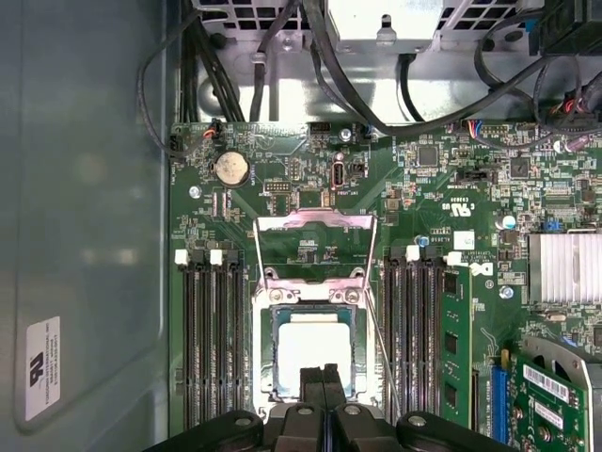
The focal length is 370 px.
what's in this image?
A top-down view into an open computer case with a green motherboard, an exposed processor socket flanked by memory slots, cables along the top, and a black gripper reaching in from the bottom.
From this vantage point, how far off is the spot at pixel (x=120, y=290), in inches?
7.0 inches
Give me the difference in range between the spot at pixel (x=265, y=134) and the spot at pixel (x=55, y=42), the first being farther. Give it in inches.
4.1 inches
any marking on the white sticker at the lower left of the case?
Yes, it has a black slanted RU-style logo along with some fine print.
Is the green memory stick seen at (x=456, y=349) farther from the camera than the case wall seen at (x=86, y=188)? (Y/N)
Y
